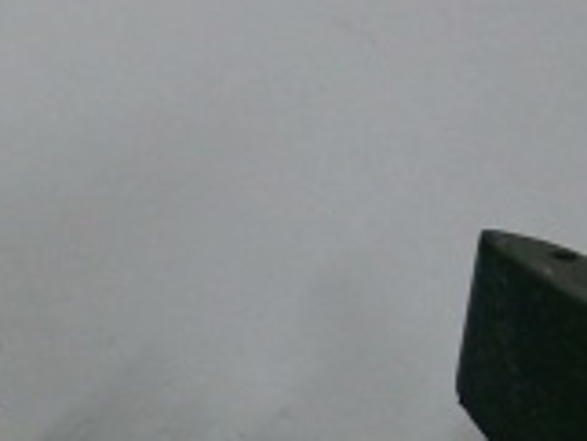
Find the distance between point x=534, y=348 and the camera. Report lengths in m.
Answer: Point x=534, y=348 sits about 0.094 m away.
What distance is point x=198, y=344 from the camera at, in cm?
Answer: 13.3 cm, roughly.
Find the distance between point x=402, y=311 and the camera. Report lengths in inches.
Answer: It's 5.6 in away.
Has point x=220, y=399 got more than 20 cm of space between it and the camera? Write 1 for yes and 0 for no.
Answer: 0
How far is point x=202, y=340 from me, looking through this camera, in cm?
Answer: I'd say 13.3 cm.
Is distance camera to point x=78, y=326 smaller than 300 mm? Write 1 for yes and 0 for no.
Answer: 1
